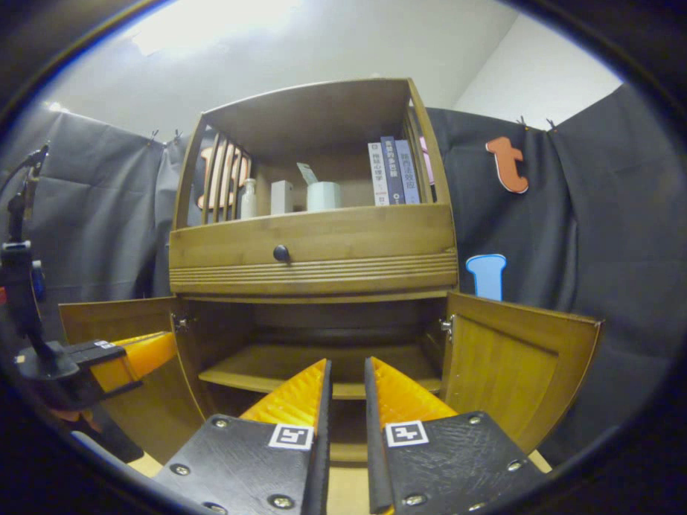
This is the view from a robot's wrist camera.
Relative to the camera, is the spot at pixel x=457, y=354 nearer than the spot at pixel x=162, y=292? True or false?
true
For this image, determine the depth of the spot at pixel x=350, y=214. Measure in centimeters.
approximately 35.1 cm
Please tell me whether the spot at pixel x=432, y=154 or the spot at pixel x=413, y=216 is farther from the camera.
the spot at pixel x=432, y=154
